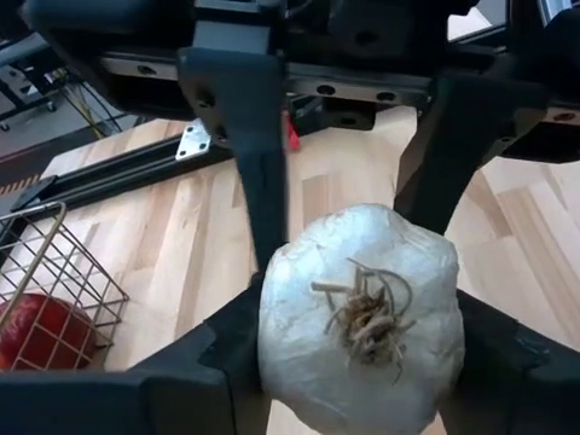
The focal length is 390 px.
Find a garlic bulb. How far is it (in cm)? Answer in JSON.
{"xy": [361, 340], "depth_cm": 6.7}
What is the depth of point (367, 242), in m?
0.075
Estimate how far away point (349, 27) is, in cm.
11.2
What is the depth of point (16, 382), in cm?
3.5
